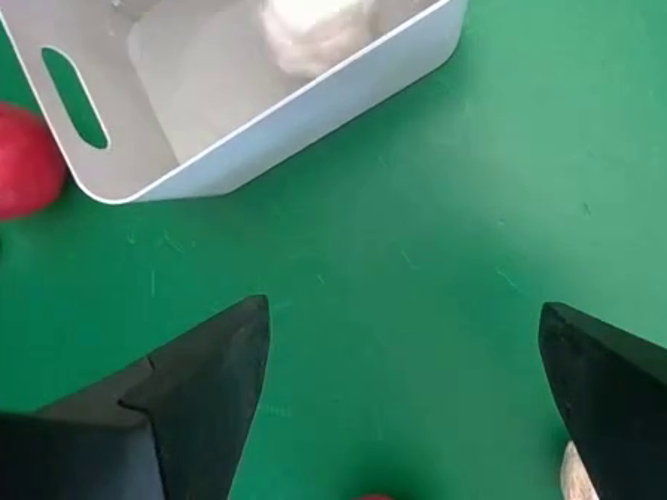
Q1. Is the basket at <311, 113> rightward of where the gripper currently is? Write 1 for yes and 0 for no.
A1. 0

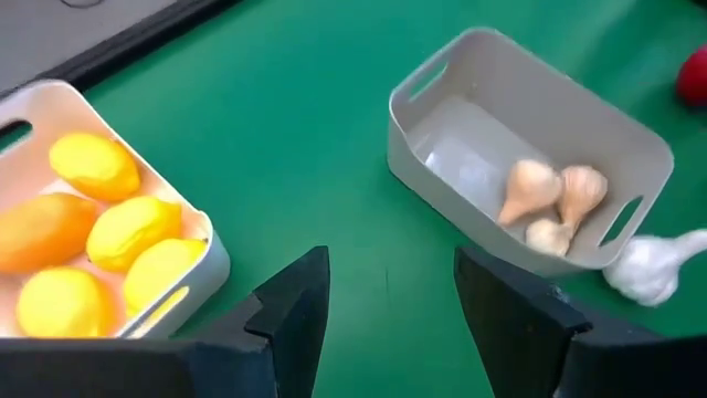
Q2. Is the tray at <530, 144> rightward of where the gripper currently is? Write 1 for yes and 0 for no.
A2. 1

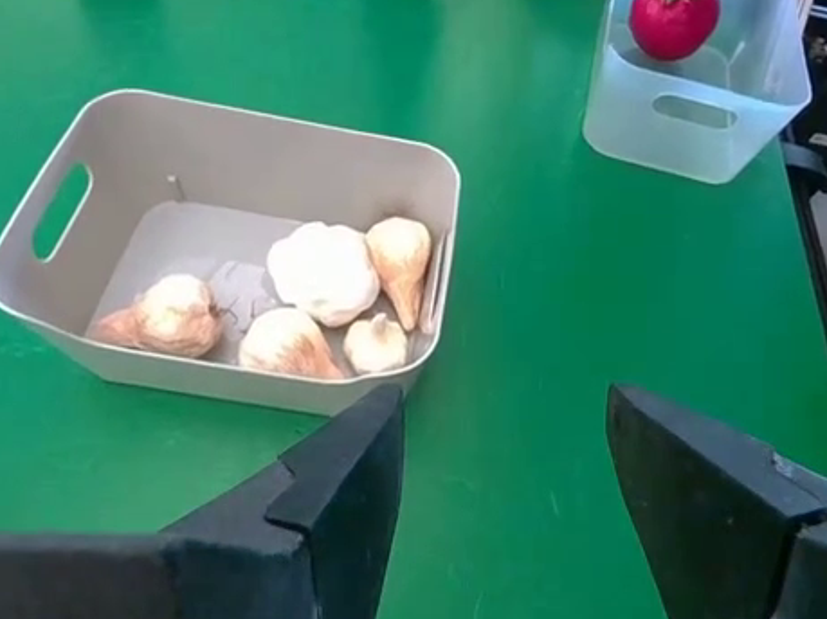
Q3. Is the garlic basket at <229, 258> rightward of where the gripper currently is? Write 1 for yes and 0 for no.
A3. 0

